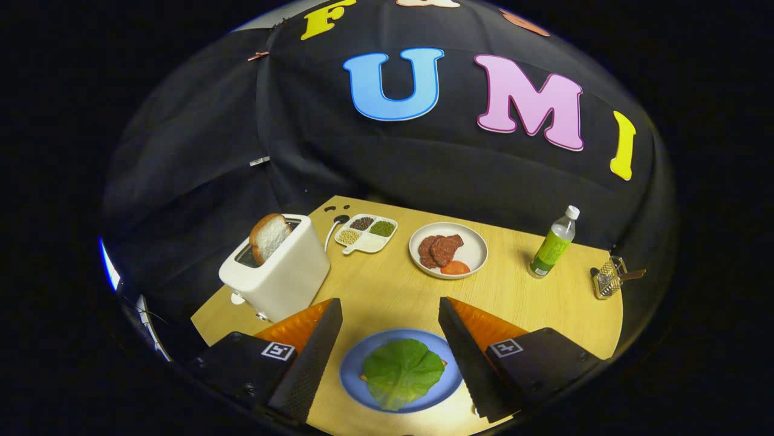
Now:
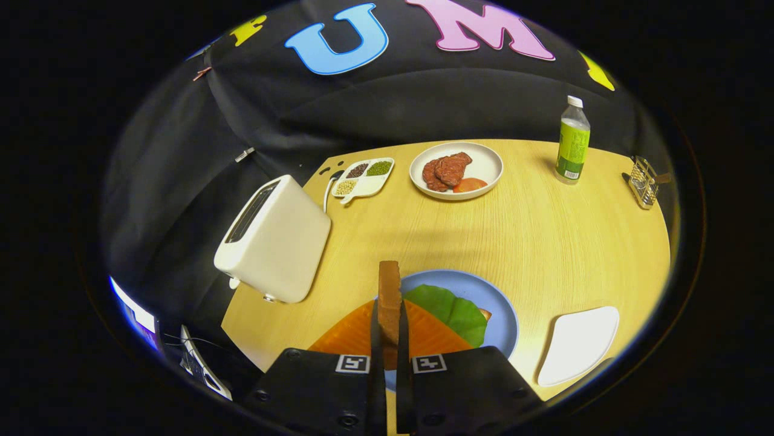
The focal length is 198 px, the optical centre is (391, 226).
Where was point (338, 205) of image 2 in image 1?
[339, 252]
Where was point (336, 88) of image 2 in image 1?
[369, 133]
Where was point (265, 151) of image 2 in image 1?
[279, 164]
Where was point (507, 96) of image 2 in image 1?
[515, 188]
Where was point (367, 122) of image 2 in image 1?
[384, 177]
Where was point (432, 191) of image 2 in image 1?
[423, 266]
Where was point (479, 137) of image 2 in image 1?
[475, 219]
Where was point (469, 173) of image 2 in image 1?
[458, 256]
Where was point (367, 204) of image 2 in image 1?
[365, 259]
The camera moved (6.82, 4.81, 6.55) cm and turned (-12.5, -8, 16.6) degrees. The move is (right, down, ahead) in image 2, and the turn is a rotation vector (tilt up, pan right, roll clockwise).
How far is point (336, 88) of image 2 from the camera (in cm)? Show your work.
Same point in image 1: (369, 133)
Lens distortion: too large to triangulate
Depth ≈ 45.4 cm
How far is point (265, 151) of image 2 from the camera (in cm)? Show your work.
Same point in image 1: (279, 164)
Lens distortion: too large to triangulate
Depth ≈ 71.4 cm
